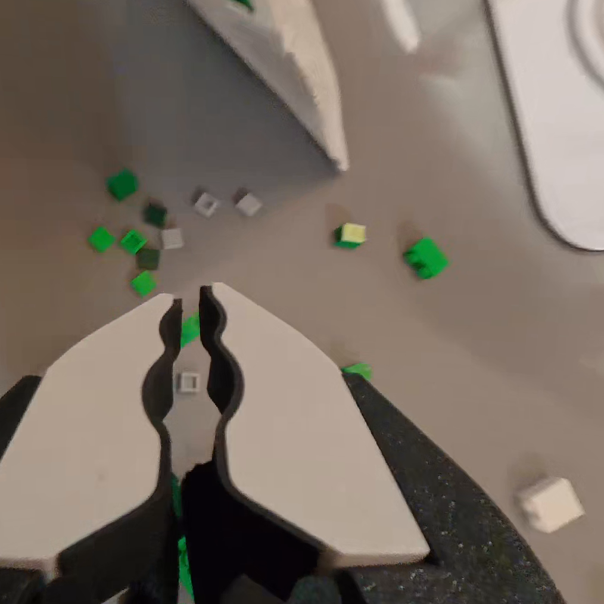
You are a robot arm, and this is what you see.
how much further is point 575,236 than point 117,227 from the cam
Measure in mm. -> 79
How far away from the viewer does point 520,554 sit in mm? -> 70
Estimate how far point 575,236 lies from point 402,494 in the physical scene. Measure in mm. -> 233
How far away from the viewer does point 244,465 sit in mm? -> 74
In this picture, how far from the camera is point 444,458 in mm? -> 83
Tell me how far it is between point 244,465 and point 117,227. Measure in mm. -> 148
